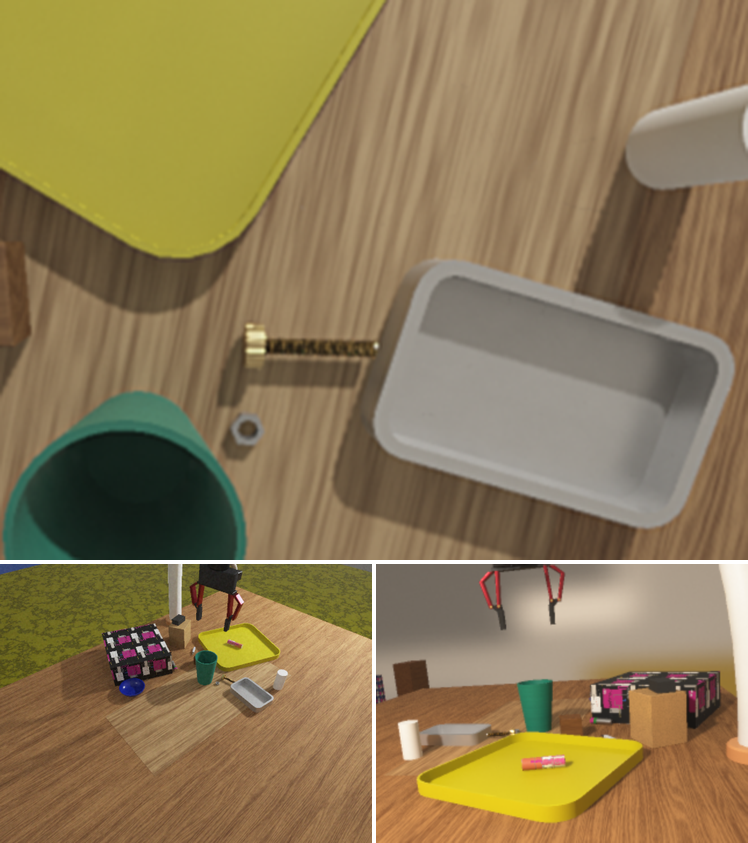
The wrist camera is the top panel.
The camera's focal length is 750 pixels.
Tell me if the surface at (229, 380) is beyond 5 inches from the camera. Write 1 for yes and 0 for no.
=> 1
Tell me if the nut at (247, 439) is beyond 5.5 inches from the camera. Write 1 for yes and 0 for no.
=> 1
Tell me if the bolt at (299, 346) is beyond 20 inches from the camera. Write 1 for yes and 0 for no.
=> 0
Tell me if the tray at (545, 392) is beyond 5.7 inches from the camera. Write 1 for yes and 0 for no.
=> 1
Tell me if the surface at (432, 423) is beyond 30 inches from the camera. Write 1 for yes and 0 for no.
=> 0
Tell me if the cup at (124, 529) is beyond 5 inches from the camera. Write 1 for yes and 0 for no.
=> 1
